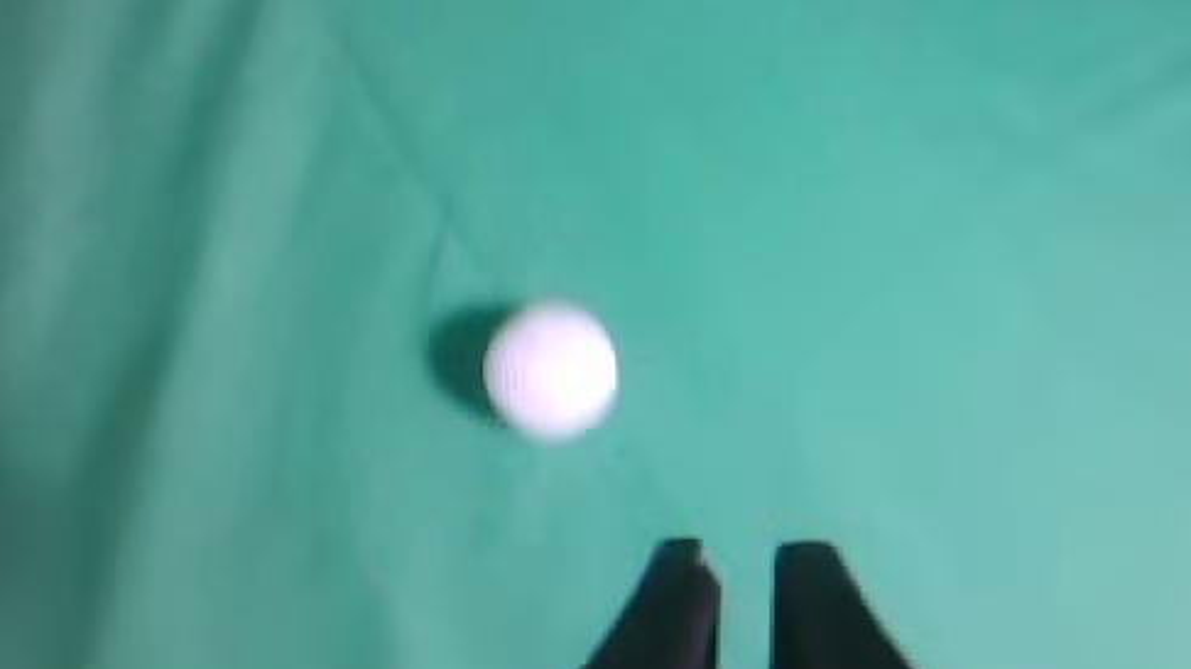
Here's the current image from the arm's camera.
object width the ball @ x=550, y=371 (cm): 4
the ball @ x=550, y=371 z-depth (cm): 39
